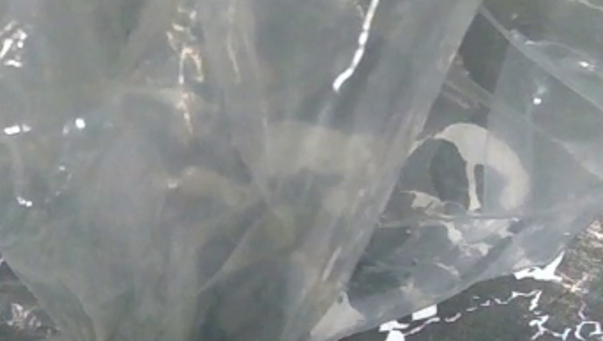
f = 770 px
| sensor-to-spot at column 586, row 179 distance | 5.3 in |
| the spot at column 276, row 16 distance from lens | 4.7 in |
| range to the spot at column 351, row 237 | 5.2 in |
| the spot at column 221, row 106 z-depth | 4.7 in |
